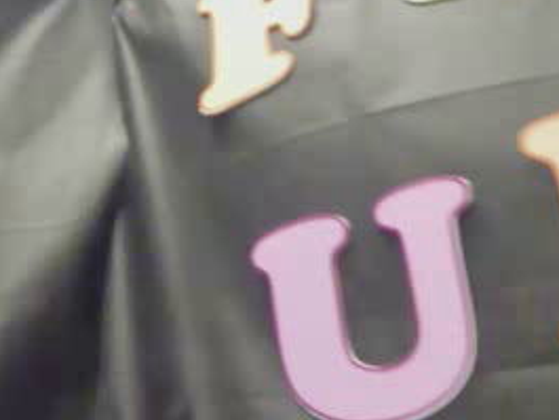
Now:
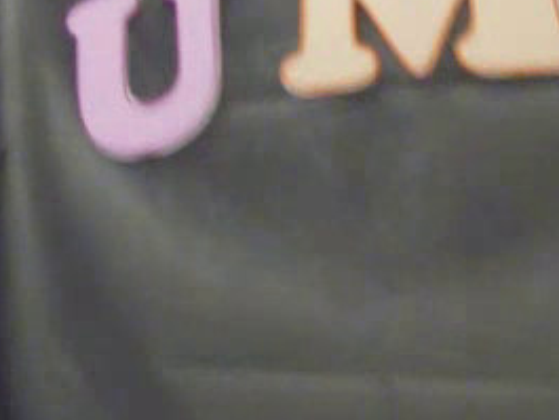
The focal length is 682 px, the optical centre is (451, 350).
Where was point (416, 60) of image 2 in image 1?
out of view
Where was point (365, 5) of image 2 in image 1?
out of view
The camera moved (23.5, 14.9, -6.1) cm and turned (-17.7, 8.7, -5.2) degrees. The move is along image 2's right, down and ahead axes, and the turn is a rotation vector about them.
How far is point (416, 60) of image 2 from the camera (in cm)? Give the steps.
Match in image 1: out of view, so can't triangulate
Depth ~ 74.2 cm
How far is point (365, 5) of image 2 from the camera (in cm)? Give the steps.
Match in image 1: out of view, so can't triangulate
Depth ~ 74.4 cm
